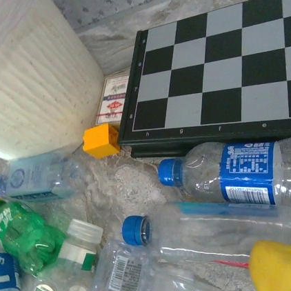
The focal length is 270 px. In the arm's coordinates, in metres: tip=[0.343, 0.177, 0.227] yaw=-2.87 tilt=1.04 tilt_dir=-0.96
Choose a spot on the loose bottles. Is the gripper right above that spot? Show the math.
Loose bottles: pixel (252, 170)
Spot straight below the gripper: (228, 283)
Gap right in the image ≈ 0.046 m
Gap up in the image ≈ 0.081 m
Image right, in the arm's axes = (cos(yaw), sin(yaw)) = (cos(-2.87), sin(-2.87)) = (-0.963, -0.268)
Image up, in the arm's axes = (-sin(yaw), cos(yaw)) = (0.268, -0.963)
Move = gap right × image right + gap up × image up = 0.046 × (-0.963, -0.268) + 0.081 × (0.268, -0.963) = (-0.023, -0.090) m
Goal = tip + move = (0.343, 0.177) + (-0.023, -0.090) = (0.320, 0.087) m
Length of the move = √((-0.023)² + (-0.090)²) = 0.093 m
Lined up (within 0.02 m)? 0.093 ≥ 0.02, so no
